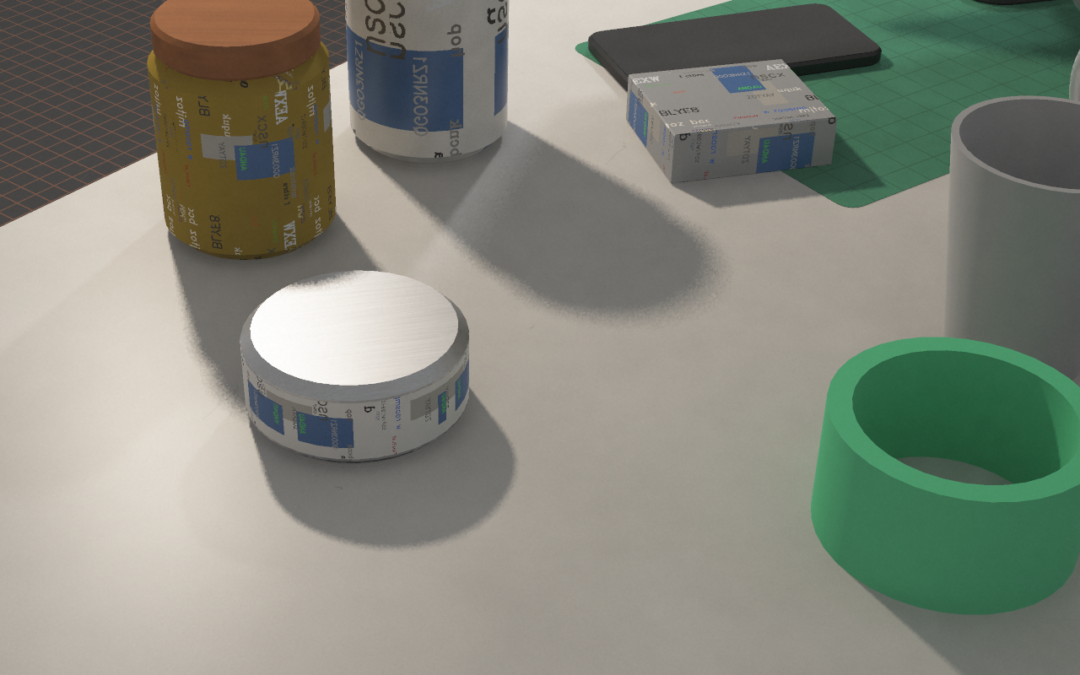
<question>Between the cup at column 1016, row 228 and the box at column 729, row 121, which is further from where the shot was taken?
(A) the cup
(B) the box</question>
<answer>B</answer>
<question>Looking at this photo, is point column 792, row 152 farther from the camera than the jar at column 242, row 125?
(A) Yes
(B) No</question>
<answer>A</answer>
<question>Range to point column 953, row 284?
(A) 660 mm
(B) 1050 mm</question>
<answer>A</answer>
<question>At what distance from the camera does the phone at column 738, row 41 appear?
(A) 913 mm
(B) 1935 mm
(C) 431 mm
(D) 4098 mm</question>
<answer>A</answer>
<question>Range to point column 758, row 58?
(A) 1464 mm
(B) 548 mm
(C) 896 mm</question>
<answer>C</answer>
